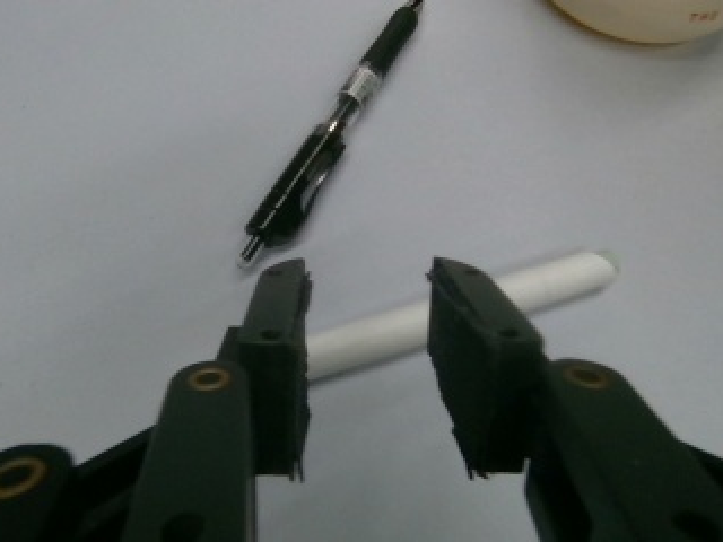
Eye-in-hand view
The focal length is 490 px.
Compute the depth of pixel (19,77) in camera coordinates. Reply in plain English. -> Close to 18.1 centimetres.
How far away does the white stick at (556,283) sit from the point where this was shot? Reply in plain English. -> 16.3 centimetres from the camera.
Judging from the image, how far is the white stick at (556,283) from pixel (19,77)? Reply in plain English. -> Roughly 21.4 centimetres.
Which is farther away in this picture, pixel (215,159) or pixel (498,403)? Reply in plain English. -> Pixel (215,159) is the more distant one.
